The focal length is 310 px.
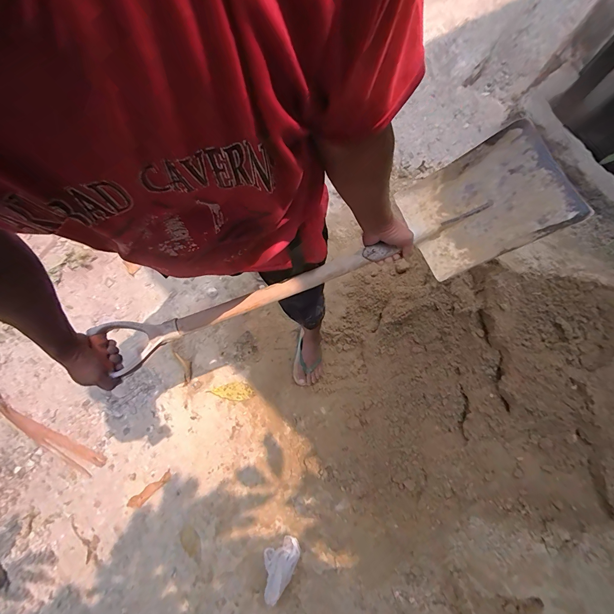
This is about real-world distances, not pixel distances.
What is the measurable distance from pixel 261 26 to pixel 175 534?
5.167 feet

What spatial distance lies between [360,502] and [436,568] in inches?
11.29

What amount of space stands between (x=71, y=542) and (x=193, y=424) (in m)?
0.639

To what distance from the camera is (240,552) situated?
3.820ft

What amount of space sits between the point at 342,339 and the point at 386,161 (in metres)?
0.925

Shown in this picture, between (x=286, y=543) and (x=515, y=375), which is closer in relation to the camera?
(x=515, y=375)

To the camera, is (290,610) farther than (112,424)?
No

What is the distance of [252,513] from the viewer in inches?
48.37

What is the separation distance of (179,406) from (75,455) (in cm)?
46.2

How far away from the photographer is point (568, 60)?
1215 mm

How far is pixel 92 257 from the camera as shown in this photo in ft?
4.589

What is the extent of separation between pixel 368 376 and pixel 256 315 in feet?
1.752

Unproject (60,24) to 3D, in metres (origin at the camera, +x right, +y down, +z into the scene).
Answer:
(-0.104, -0.119, 0.132)

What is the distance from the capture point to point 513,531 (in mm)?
925

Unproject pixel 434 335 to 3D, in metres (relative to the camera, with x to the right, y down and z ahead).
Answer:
(0.481, 0.106, 1.177)

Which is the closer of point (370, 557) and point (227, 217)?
point (227, 217)

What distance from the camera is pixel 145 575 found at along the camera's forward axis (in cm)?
122.3

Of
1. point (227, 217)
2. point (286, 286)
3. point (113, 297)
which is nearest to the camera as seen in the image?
point (227, 217)

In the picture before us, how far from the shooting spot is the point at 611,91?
4.314 feet

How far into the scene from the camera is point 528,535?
2.980ft

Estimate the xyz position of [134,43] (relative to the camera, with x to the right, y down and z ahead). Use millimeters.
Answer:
(-82, -125, 148)

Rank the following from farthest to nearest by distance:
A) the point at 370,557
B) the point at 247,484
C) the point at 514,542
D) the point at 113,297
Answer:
the point at 113,297, the point at 247,484, the point at 370,557, the point at 514,542

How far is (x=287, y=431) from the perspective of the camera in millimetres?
1268
